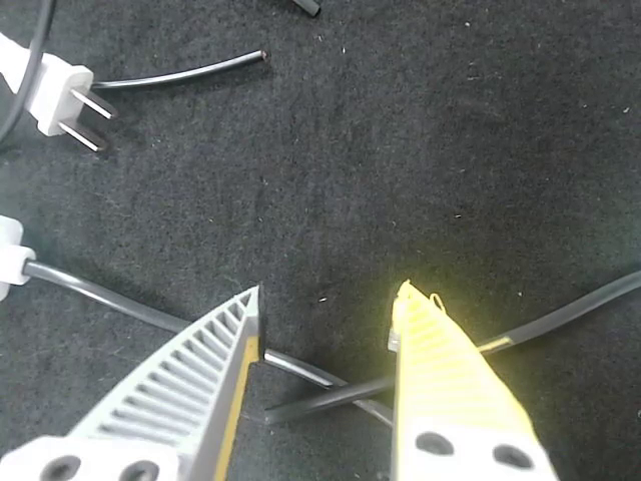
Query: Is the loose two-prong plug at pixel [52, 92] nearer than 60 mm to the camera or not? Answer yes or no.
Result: No.
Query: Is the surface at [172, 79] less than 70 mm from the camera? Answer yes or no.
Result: No.
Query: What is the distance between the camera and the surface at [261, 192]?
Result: About 155 mm.
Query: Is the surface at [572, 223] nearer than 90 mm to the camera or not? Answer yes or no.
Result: No.
